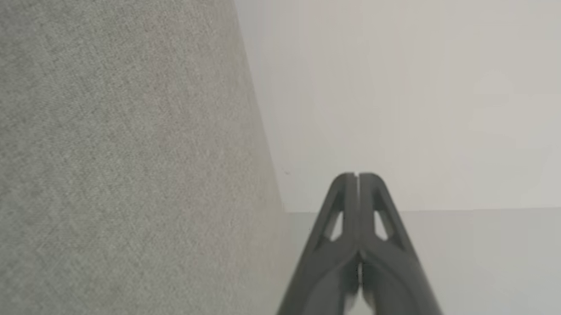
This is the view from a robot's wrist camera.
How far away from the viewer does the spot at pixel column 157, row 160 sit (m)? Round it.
0.25 m
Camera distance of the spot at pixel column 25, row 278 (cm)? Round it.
18 cm
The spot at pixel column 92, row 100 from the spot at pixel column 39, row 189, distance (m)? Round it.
0.04 m
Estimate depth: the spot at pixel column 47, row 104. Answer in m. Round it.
0.18 m
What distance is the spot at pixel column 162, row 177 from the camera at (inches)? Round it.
10 in
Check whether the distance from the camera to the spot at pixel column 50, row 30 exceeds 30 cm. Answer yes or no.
no
